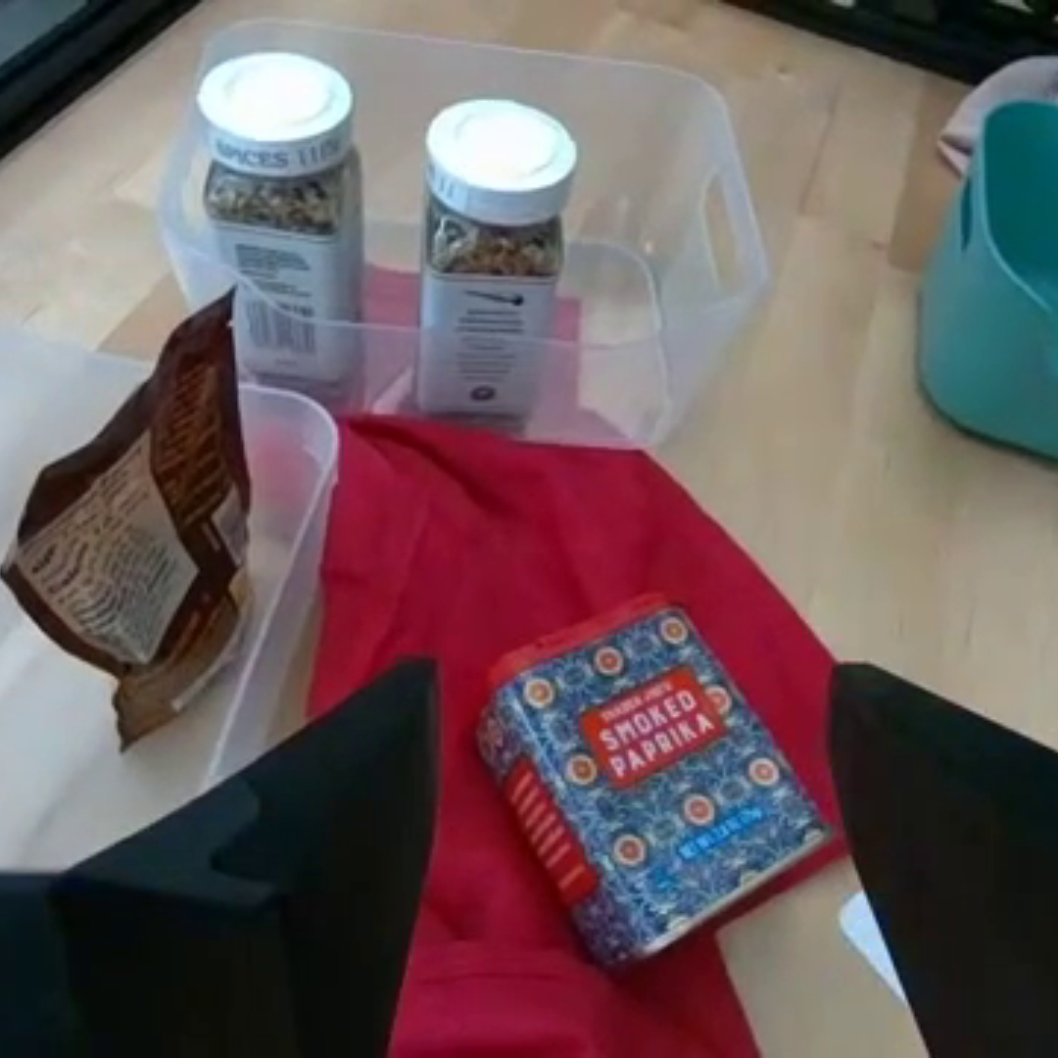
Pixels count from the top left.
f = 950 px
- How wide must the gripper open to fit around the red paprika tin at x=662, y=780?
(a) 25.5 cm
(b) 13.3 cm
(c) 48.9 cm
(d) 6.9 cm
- (d) 6.9 cm
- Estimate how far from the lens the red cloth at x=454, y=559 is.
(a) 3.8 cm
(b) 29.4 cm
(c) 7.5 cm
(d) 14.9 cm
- (b) 29.4 cm
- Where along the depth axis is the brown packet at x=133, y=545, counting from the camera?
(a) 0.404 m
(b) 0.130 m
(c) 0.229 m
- (c) 0.229 m
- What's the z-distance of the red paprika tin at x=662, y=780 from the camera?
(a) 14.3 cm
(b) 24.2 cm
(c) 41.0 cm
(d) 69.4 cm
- (b) 24.2 cm
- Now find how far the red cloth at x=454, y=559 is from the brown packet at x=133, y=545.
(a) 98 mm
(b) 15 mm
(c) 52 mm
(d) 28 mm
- (a) 98 mm
